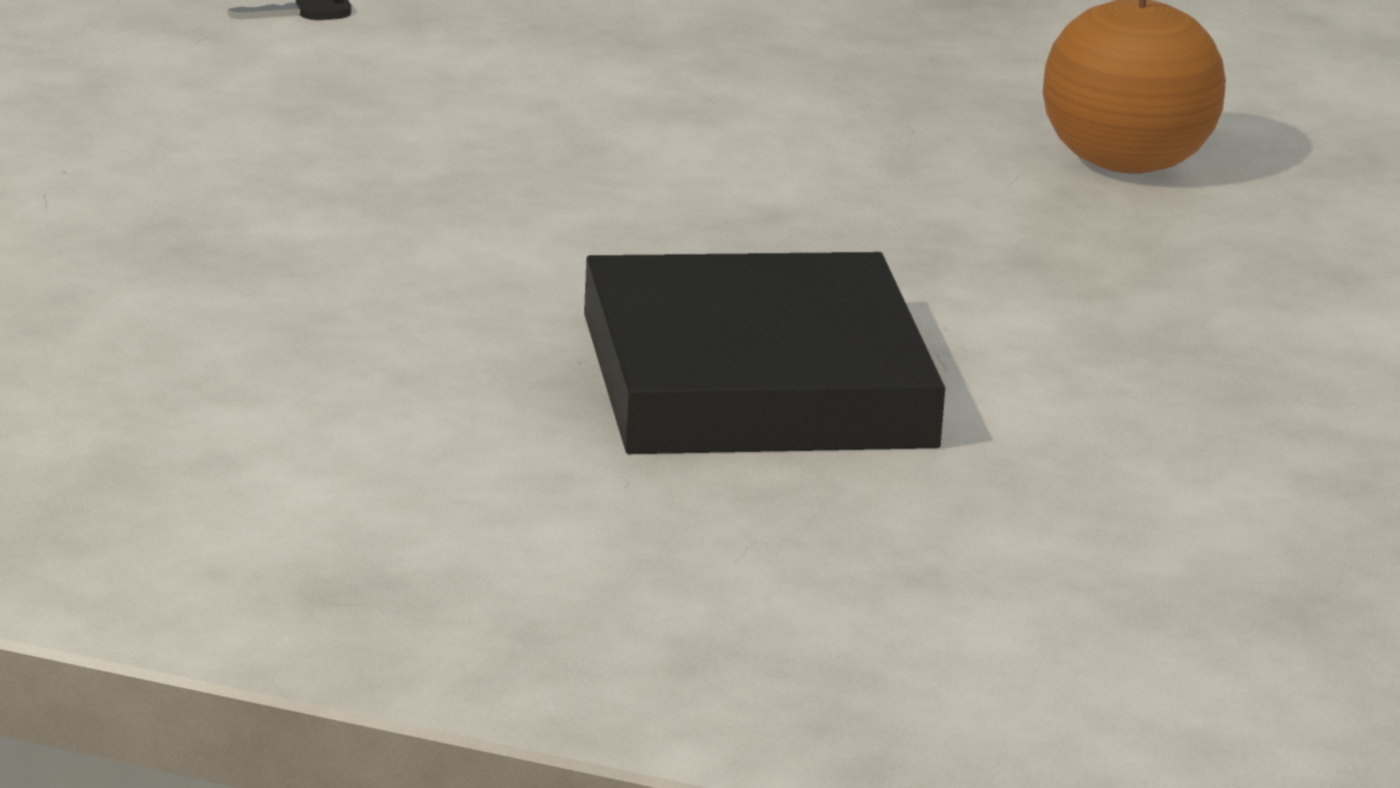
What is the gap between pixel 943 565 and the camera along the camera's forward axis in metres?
1.191

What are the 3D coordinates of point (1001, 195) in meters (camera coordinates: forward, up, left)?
(1.444, 0.068, -0.103)

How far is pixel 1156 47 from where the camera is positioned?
4.710 feet

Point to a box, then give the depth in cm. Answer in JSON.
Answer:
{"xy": [761, 353], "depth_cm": 126.5}

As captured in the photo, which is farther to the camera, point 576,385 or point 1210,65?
point 1210,65

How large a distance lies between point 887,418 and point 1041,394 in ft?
0.223

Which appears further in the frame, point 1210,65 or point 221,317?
point 1210,65

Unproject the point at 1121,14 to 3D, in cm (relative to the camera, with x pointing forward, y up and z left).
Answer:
(144.7, 13.0, -14.4)

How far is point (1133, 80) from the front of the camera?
4.702ft

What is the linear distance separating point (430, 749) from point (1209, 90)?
46.9cm

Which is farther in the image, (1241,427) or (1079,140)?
(1079,140)

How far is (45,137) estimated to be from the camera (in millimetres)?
1448

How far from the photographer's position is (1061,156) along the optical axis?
1.480 metres

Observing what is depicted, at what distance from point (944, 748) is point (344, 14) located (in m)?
0.561

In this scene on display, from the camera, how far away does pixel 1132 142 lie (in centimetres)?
144.1

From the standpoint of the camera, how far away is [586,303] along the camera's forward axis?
132.8 centimetres

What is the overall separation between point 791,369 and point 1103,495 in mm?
100

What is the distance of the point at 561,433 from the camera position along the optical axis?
4.123 ft
